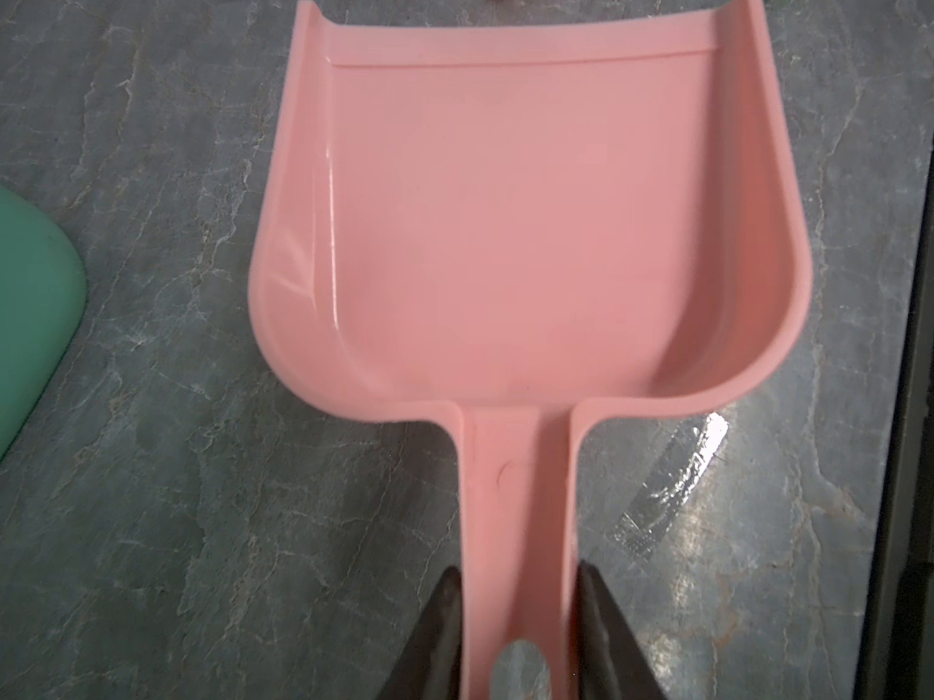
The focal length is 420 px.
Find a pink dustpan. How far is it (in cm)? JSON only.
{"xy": [533, 254], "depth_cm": 13.1}
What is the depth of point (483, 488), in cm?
9.4
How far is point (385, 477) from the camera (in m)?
0.185
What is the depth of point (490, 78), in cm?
13.8
